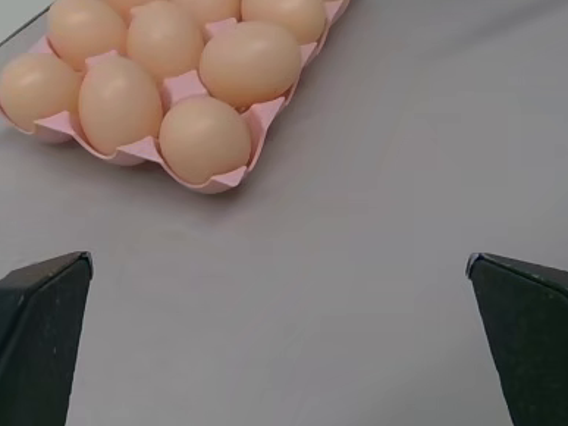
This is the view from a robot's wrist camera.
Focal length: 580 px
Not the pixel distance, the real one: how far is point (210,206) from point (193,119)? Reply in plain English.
The straight-line distance between point (210,206) and point (193,119) is 4.0 cm.
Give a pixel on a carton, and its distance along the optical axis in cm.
(264,118), 26.2 cm
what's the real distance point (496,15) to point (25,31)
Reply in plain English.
Straight-line distance, point (496,15) to point (25,31): 29.0 cm.
